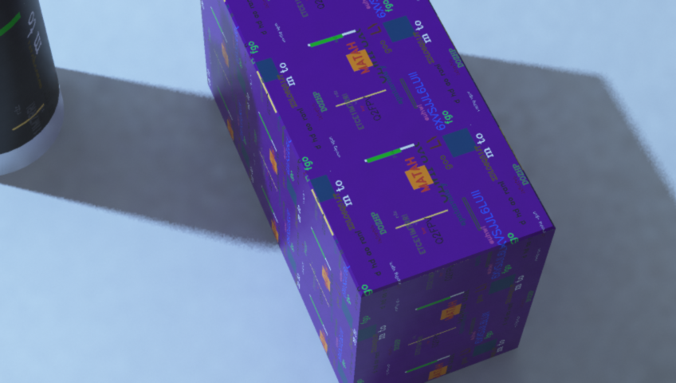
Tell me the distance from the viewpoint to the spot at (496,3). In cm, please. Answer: 63.7 centimetres
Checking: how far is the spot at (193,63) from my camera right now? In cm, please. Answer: 61.5 centimetres
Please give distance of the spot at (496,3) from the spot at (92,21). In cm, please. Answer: 18.0 centimetres
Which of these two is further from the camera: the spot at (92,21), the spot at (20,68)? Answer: the spot at (92,21)
